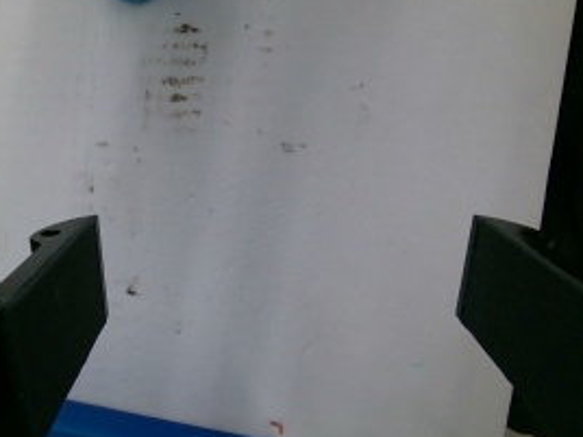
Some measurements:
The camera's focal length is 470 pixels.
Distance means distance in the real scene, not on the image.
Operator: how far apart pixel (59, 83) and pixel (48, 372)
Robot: 11.6 inches
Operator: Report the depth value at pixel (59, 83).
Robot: 12.4 inches
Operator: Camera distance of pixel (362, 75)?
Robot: 12.3 inches
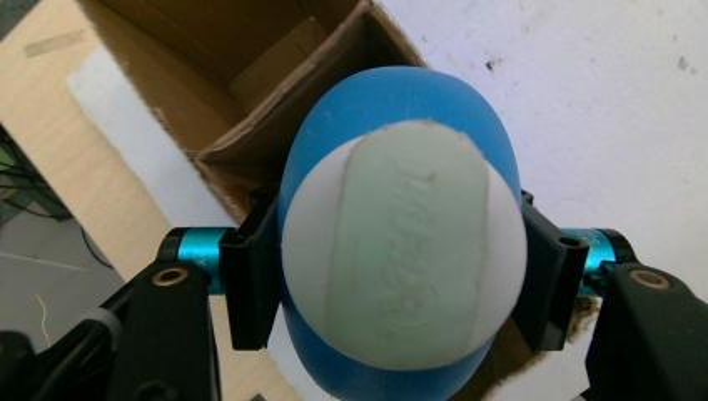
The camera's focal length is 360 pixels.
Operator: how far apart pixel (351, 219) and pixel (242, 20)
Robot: 9.6 inches
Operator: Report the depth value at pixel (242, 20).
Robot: 10.0 inches
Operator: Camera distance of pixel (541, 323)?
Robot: 3.3 inches
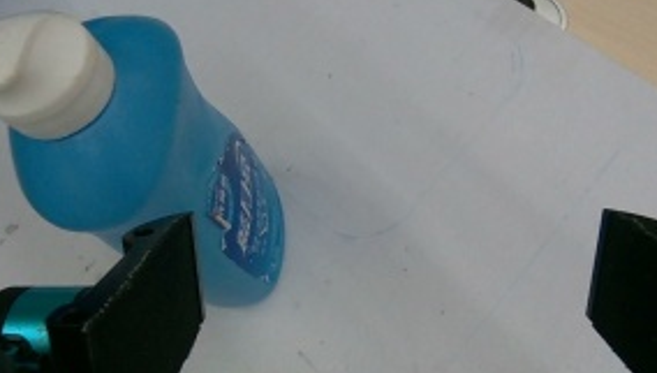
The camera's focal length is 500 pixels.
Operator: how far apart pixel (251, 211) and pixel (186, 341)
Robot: 5.9 inches
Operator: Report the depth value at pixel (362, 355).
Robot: 10.8 inches
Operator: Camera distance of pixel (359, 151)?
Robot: 12.6 inches
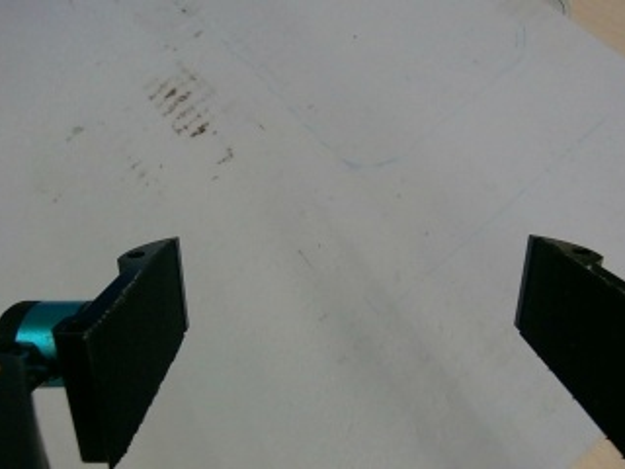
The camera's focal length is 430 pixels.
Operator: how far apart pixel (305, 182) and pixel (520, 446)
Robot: 8.0 inches
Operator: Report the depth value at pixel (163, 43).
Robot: 13.9 inches
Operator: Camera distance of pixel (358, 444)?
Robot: 9.4 inches
